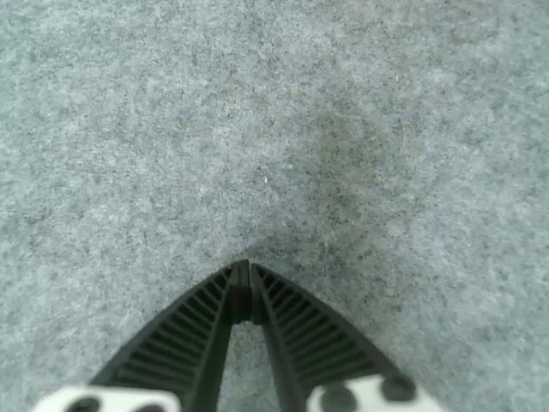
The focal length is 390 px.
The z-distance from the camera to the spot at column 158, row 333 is 92 millimetres.
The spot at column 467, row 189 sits 173 millimetres from the camera.
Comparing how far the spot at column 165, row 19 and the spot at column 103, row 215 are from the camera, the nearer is the spot at column 103, row 215.
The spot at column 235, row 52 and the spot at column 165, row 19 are 39 millimetres apart.
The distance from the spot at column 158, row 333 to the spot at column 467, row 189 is 145 millimetres.
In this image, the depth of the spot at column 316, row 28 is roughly 193 millimetres.
